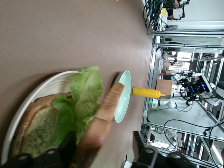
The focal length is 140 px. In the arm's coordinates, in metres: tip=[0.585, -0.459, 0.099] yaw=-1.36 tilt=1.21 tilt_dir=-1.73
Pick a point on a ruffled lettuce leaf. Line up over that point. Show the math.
Ruffled lettuce leaf: pixel (82, 96)
Where the gripper would land: (55, 122)
Error right in the image ≈ 0.049 m
Error up in the image ≈ 0.018 m
Image right, in the arm's axes = (cos(yaw), sin(yaw)) = (cos(-1.36), sin(-1.36)) = (0.209, -0.978)
Image up, in the arm's axes = (-sin(yaw), cos(yaw)) = (0.978, 0.209)
Move = error right × image right + error up × image up = 0.049 × (0.209, -0.978) + 0.018 × (0.978, 0.209) = (0.028, -0.044) m
Target = tip + move = (0.585, -0.459) + (0.028, -0.044) = (0.613, -0.503) m
Length of the move = √(0.028² + (-0.044)²) = 0.052 m
Lined up already (within 0.02 m)? 0.052 ≥ 0.02, so no
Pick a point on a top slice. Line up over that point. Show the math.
Top slice: pixel (106, 112)
Where the gripper would land: (55, 122)
Error right in the image ≈ 0.009 m
Error up in the image ≈ 0.029 m
Image right, in the arm's axes = (cos(yaw), sin(yaw)) = (cos(-1.36), sin(-1.36)) = (0.209, -0.978)
Image up, in the arm's axes = (-sin(yaw), cos(yaw)) = (0.978, 0.209)
Move = error right × image right + error up × image up = 0.009 × (0.209, -0.978) + 0.029 × (0.978, 0.209) = (0.030, -0.003) m
Target = tip + move = (0.585, -0.459) + (0.030, -0.003) = (0.615, -0.462) m
Length of the move = √(0.030² + (-0.003)²) = 0.030 m
Lined up already (within 0.02 m)? 0.030 ≥ 0.02, so no
